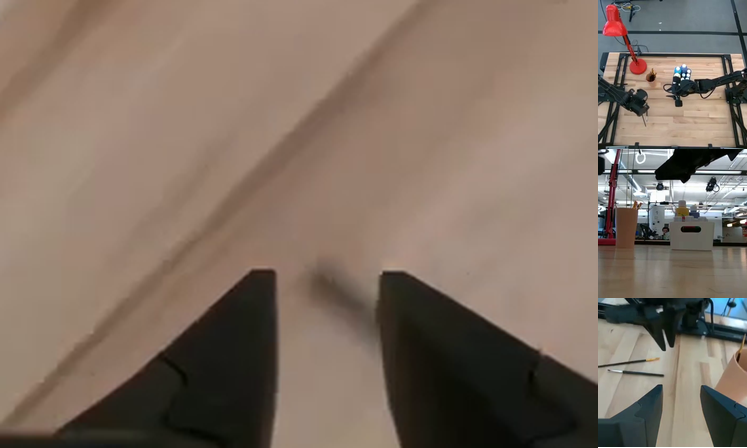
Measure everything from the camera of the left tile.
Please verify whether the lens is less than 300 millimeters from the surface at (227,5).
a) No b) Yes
b
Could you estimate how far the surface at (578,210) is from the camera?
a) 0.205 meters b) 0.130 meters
a
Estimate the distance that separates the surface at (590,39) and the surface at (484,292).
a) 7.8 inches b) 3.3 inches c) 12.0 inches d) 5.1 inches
b
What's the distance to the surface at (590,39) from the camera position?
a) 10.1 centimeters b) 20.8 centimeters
b
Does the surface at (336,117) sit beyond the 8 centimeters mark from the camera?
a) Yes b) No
a
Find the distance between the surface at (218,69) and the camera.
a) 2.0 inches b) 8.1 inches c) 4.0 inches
b
